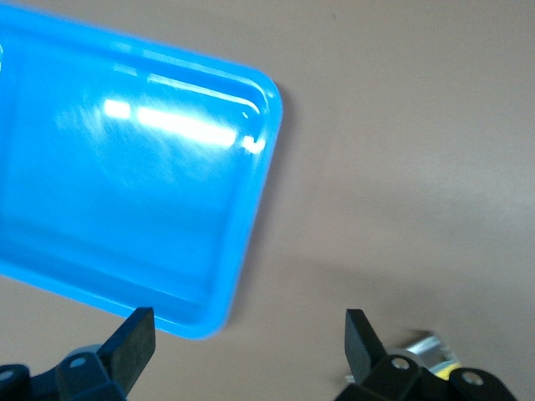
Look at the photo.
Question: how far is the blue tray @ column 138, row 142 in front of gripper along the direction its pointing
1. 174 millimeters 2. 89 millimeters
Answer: 1

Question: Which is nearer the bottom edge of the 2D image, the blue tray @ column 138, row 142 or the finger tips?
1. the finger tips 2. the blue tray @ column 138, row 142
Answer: 1

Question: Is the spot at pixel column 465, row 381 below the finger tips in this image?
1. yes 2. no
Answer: 1

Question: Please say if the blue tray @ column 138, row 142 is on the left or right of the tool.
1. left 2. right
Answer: 1

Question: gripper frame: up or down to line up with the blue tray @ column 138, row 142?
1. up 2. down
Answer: 1

